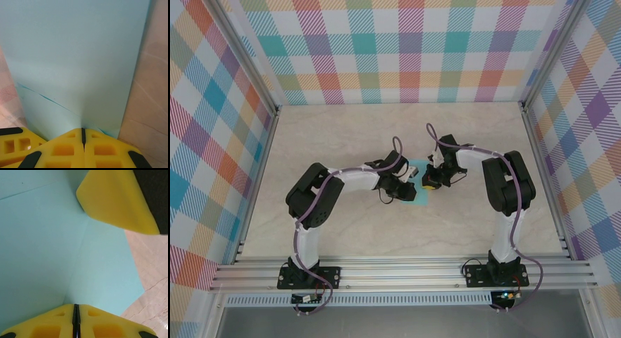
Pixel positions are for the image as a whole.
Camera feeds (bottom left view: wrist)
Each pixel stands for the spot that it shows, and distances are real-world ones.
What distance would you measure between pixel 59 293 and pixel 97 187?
0.05 meters

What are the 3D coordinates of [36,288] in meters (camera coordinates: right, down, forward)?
(-0.022, 0.016, 0.082)

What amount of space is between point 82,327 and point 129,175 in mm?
54

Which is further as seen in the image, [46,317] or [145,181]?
[46,317]

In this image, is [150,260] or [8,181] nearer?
[8,181]

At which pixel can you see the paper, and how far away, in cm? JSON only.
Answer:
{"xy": [23, 251], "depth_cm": 7.6}

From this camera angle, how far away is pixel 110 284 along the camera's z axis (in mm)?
108

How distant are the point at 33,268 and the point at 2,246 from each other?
0.02m

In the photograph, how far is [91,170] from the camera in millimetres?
63

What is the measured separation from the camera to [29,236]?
0.251 ft

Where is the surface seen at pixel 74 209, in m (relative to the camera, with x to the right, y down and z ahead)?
(-0.005, -0.022, 0.087)

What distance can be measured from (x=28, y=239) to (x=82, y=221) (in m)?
0.03

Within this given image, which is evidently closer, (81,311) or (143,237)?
(81,311)

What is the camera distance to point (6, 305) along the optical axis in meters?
0.07

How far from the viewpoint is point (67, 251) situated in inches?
3.48

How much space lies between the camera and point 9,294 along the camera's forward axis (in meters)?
0.07

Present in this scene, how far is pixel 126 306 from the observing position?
12.0 centimetres

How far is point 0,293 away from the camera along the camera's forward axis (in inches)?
2.89
